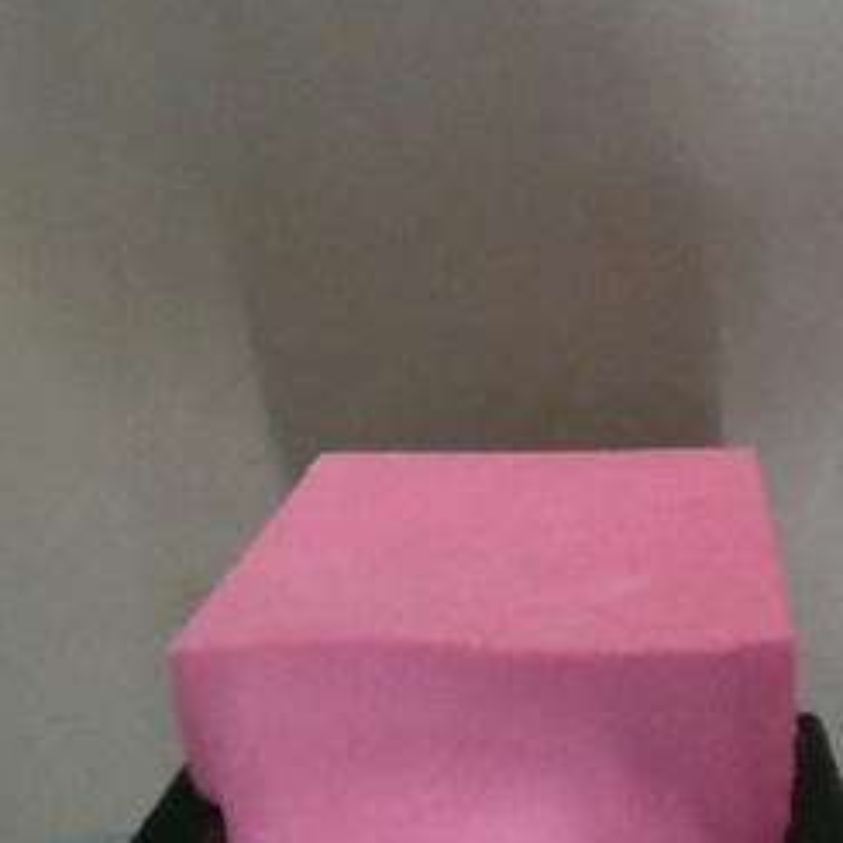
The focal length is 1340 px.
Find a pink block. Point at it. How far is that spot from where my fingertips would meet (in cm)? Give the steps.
Where the fingertips would meet: at (522, 818), depth ≈ 16.4 cm
Pink block: at (483, 693), depth ≈ 12.5 cm
Ahead = object depth - fingertip depth = 12.5 - 16.4 = -3.9 cm
Right of the fingertips ≈ -0.1 cm
Down from the fingertips ≈ -2.7 cm
Straight-line distance = √(ahead² + right² + down²) = √((-3.9)² + (-0.1)² + (-2.7)²) = 4.7 cm
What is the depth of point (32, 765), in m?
0.238
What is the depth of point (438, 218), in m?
0.200
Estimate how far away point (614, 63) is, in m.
0.189
